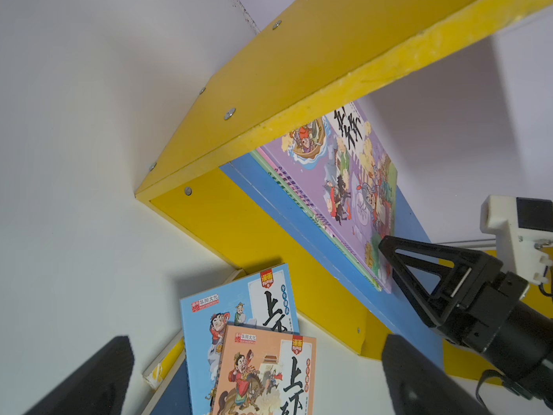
1. To avoid the purple book at [329, 162], does the gripper go right or left?
(a) right
(b) left
b
2. To put the purple book at [329, 162] at the light blue book at [252, 301], which way in the frame must it move? Pick up or down.
(a) up
(b) down
b
3. Using the purple book at [329, 162] as the anchor, which vertical direction in the image is the orange book at [266, 377]? Pick up or down.
(a) down
(b) up
a
4. Seen in this image, does the gripper lie right or left of the orange book at [266, 377]?
(a) left
(b) right
a
